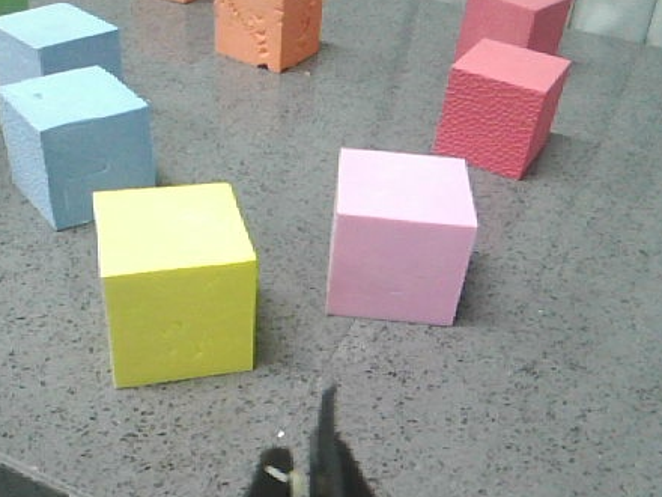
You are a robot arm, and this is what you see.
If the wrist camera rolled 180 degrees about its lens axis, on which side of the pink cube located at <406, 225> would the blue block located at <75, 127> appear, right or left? right
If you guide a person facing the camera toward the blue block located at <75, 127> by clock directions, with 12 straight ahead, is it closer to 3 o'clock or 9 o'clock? 3 o'clock
